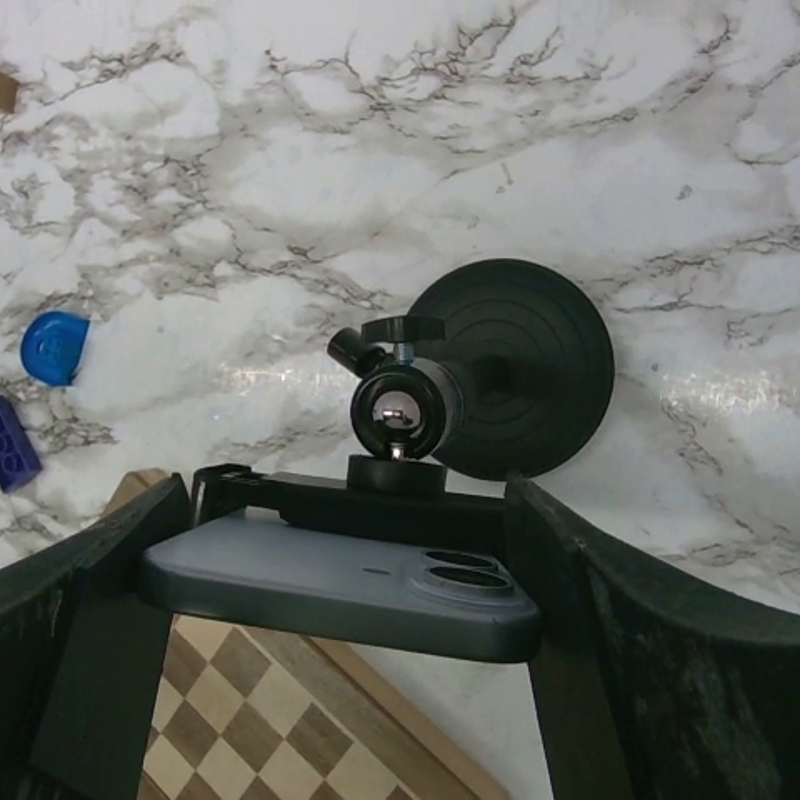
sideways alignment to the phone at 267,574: 1.2 cm left
